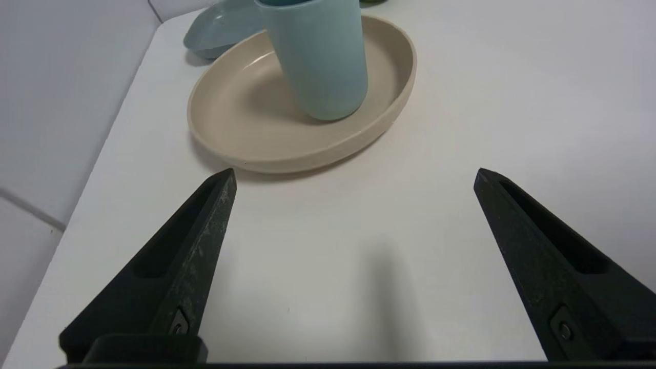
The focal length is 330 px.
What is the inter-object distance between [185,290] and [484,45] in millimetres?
343

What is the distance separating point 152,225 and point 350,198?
0.554 ft

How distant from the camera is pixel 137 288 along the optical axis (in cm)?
7.0

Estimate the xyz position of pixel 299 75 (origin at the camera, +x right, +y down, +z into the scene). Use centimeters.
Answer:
(-2.0, -8.2, 25.5)

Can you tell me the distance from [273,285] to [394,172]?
0.120m

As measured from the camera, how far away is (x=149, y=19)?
51.8cm

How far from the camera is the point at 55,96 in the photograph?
1.069 ft

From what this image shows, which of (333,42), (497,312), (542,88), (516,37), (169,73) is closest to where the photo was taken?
(497,312)

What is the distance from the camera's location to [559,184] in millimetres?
219

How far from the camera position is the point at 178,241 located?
86 mm

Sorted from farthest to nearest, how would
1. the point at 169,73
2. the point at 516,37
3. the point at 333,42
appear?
the point at 169,73
the point at 516,37
the point at 333,42

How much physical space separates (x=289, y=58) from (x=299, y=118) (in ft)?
0.247

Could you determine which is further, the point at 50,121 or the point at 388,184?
the point at 50,121

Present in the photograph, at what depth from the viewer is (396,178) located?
24.9 centimetres

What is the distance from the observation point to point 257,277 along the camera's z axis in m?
0.227

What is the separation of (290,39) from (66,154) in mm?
264

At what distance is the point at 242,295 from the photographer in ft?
0.729

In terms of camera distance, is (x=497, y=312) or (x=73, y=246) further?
(x=73, y=246)

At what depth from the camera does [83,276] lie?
0.262 meters

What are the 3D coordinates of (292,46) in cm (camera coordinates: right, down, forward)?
(-2.2, -9.5, 23.1)

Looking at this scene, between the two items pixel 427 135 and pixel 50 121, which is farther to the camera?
pixel 50 121

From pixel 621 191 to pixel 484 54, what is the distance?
0.553 feet

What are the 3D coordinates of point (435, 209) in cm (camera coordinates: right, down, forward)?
(7.6, 1.9, 22.8)
